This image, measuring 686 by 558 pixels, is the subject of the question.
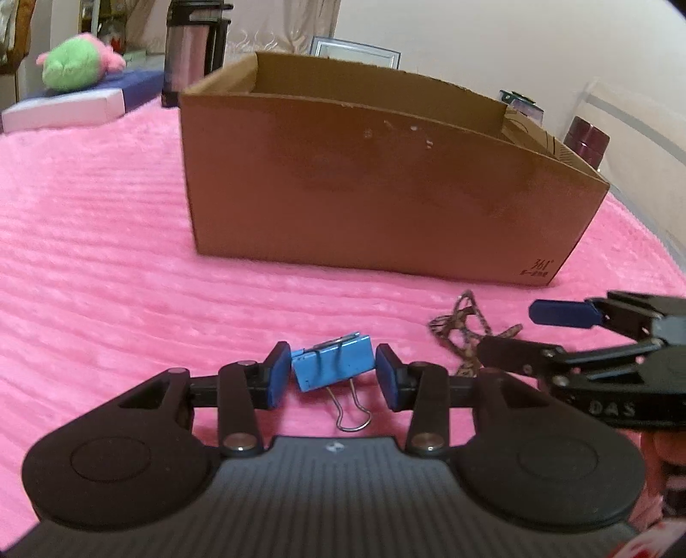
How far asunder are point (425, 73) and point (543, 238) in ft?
3.886

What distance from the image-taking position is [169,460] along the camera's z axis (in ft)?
0.158

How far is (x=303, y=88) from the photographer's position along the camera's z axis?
327 mm

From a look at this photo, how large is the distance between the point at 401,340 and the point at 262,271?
110mm

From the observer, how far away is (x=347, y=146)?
17.6 centimetres

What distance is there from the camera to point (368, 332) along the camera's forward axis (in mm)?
205

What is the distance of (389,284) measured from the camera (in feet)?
0.789

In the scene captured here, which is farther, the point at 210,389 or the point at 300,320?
the point at 300,320

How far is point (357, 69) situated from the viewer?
314 millimetres

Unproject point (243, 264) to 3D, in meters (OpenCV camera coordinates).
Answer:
(-0.067, -0.006, 0.233)

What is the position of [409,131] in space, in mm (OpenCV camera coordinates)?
(44, -81, 168)

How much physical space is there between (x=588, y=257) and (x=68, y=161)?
73.5 cm

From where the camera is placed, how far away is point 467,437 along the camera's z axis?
0.504 feet

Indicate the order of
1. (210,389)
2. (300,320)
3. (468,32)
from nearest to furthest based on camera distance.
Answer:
(210,389)
(300,320)
(468,32)

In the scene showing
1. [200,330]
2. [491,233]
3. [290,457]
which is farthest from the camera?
[491,233]

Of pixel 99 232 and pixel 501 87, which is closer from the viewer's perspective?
pixel 99 232

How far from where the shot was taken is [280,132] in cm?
16.9

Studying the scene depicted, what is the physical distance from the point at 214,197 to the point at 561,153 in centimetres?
32.1

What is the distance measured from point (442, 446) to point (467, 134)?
0.174m

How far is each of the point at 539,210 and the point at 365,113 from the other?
15.5 centimetres

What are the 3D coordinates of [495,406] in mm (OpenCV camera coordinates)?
(41, 34, 69)

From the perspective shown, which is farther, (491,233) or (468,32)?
(468,32)

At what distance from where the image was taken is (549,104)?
1120 millimetres
